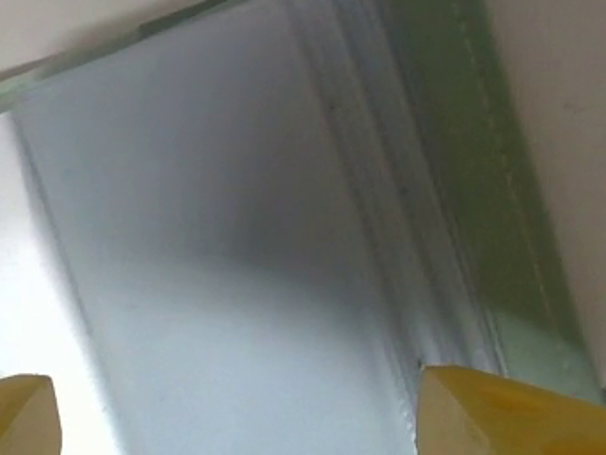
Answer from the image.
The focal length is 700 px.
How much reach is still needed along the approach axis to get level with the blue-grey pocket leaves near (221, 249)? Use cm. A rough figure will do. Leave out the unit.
4
